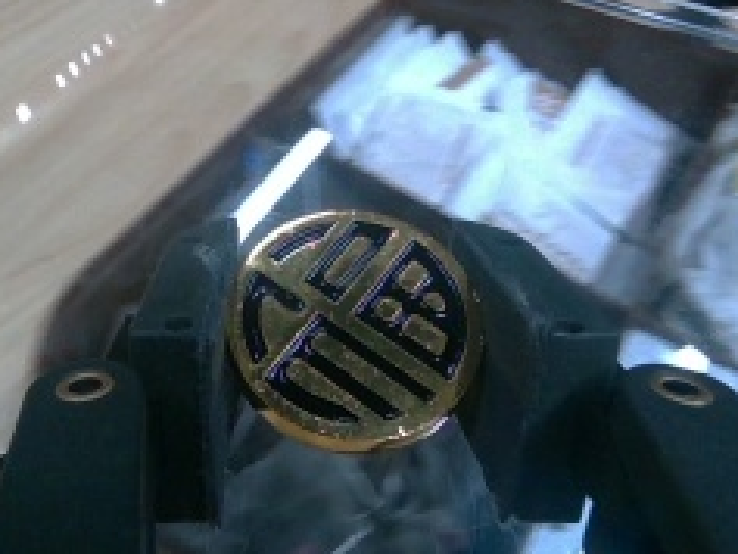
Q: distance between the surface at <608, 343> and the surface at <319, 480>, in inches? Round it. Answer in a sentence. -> The segment joining the surface at <608, 343> and the surface at <319, 480> has a length of 4 inches.
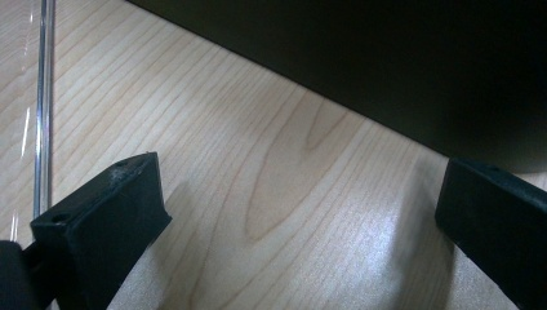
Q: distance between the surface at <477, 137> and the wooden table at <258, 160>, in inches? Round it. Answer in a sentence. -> The segment joining the surface at <477, 137> and the wooden table at <258, 160> has a length of 3 inches.
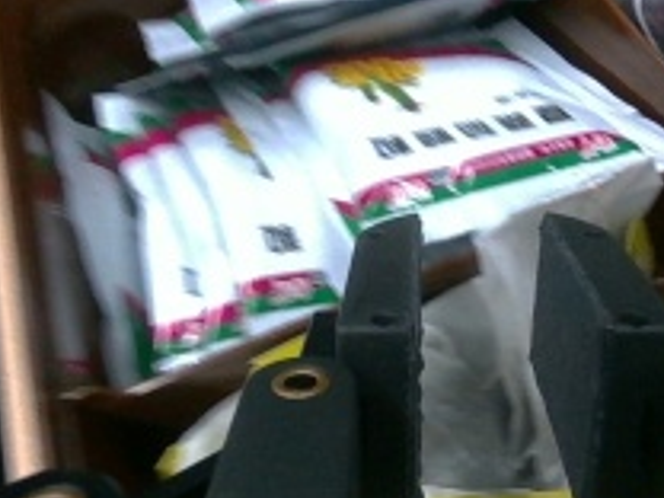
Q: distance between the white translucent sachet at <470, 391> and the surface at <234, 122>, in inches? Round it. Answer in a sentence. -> The segment joining the white translucent sachet at <470, 391> and the surface at <234, 122> has a length of 3 inches.
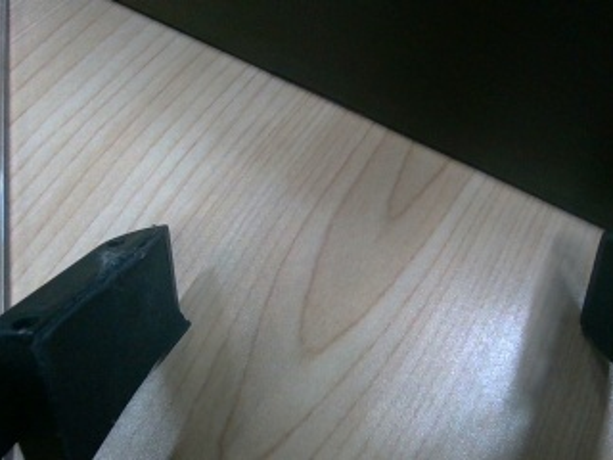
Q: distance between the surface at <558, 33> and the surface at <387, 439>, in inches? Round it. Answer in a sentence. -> The segment joining the surface at <558, 33> and the surface at <387, 439> has a length of 3 inches.
